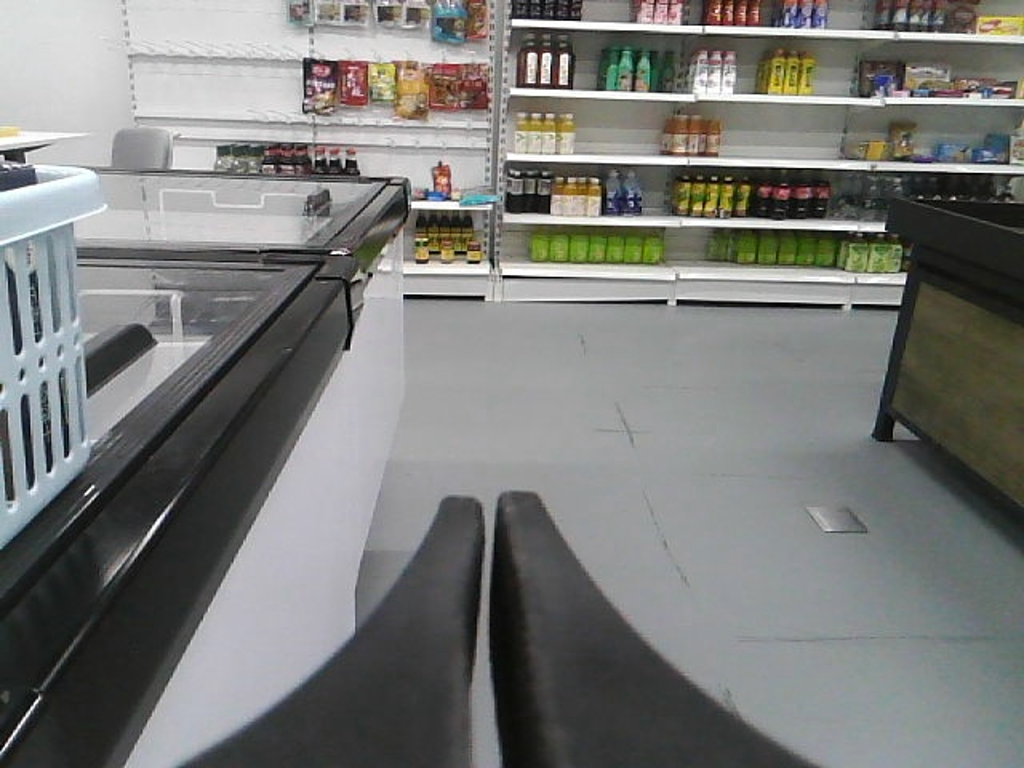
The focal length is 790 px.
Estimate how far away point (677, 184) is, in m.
4.146
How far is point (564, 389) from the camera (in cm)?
291.3
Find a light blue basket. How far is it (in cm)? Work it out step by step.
Location: (44, 439)
Edges: (52, 167), (52, 498)
Size in the image = 498 - 167 = 331 px
True size ~ 16.4 cm
Distance from the camera = focal length * true size / size in the image = 790 * 16.4 / 331 = 39.1 cm
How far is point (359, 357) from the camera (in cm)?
111.3
